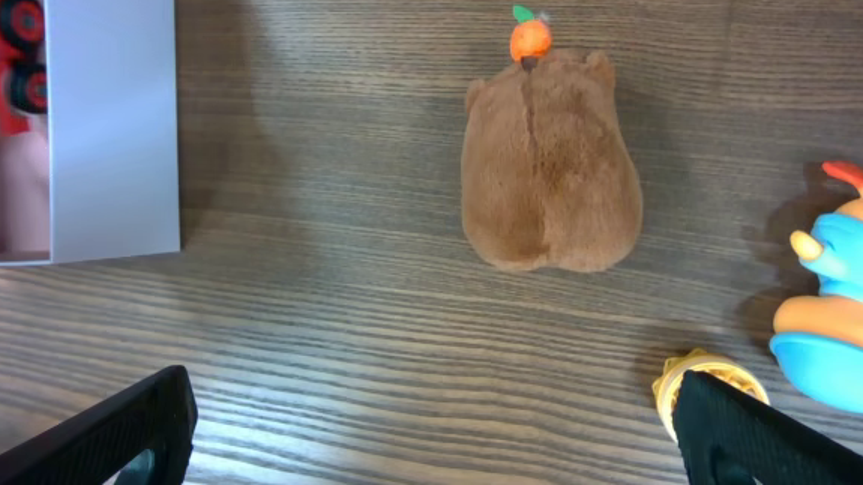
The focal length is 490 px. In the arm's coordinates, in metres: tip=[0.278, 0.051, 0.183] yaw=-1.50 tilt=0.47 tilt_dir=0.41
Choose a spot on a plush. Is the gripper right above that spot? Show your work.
Plush: pixel (551, 182)
Going straight down, the gripper lands at: (494, 275)
Gap right in the picture ≈ 0.028 m
Gap up in the picture ≈ 0.049 m
Picture right, in the arm's axes = (cos(yaw), sin(yaw)) = (cos(-1.50), sin(-1.50)) = (0.071, -0.997)
Picture up, in the arm's axes = (-sin(yaw), cos(yaw)) = (0.997, 0.071)
Move = gap right · picture right + gap up · picture up = 0.028 · (0.071, -0.997) + 0.049 · (0.997, 0.071) = (0.051, -0.024) m
Target = tip + move = (0.278, 0.051) + (0.051, -0.024) = (0.329, 0.027) m
Distance to move = √(0.051² + (-0.024)²) = 0.056 m
Lined up (within 0.02 m)? 0.056 ≥ 0.02, so no
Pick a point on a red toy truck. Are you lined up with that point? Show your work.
Red toy truck: pixel (3, 72)
Going straight down, the gripper lands at: (494, 275)
Gap right in the picture ≈ -0.299 m
Gap up in the picture ≈ 0.121 m
Picture right, in the arm's axes = (cos(yaw), sin(yaw)) = (cos(-1.50), sin(-1.50)) = (0.071, -0.997)
Picture up, in the arm's axes = (-sin(yaw), cos(yaw)) = (0.997, 0.071)
Move = gap right · picture right + gap up · picture up = -0.299 · (0.071, -0.997) + 0.121 · (0.997, 0.071) = (0.099, 0.307) m
Target = tip + move = (0.278, 0.051) + (0.099, 0.307) = (0.377, 0.358) m
Distance to move = √(0.099² + 0.307²) = 0.323 m
Lined up (within 0.02 m)? 0.323 ≥ 0.02, so no
